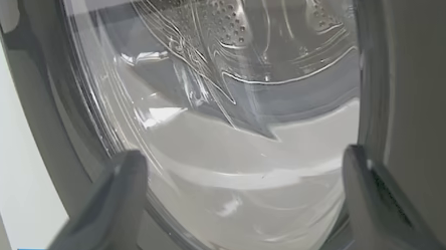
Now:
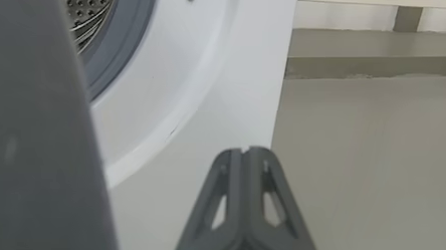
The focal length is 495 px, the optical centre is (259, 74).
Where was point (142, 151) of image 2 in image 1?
hidden
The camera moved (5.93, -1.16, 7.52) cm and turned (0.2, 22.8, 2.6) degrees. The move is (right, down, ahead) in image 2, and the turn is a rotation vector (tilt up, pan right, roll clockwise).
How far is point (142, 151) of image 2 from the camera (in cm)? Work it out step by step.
Same point in image 1: hidden, so can't triangulate
Estimated depth ~ 45.9 cm
